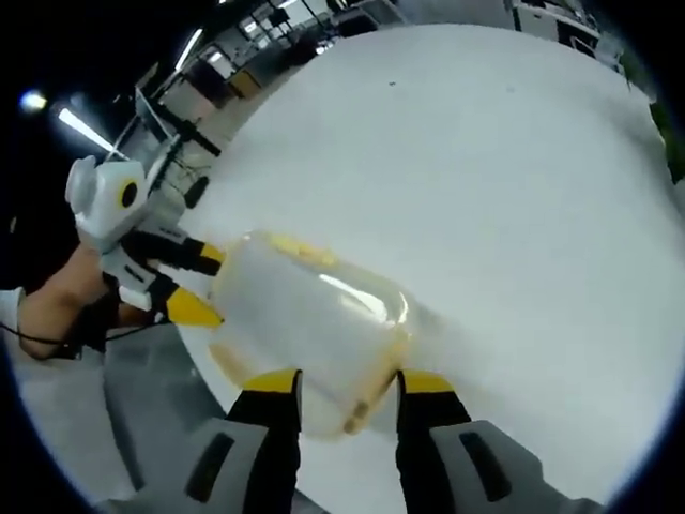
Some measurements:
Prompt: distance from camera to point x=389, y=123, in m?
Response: 0.282 m.

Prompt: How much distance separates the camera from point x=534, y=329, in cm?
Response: 13.1 cm.

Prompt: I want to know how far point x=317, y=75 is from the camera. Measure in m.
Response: 0.508 m.

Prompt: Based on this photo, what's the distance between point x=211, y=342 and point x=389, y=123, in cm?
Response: 41.2 cm.

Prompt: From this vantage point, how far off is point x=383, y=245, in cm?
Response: 21.7 cm.

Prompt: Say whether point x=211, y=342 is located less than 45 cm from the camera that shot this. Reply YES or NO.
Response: YES.

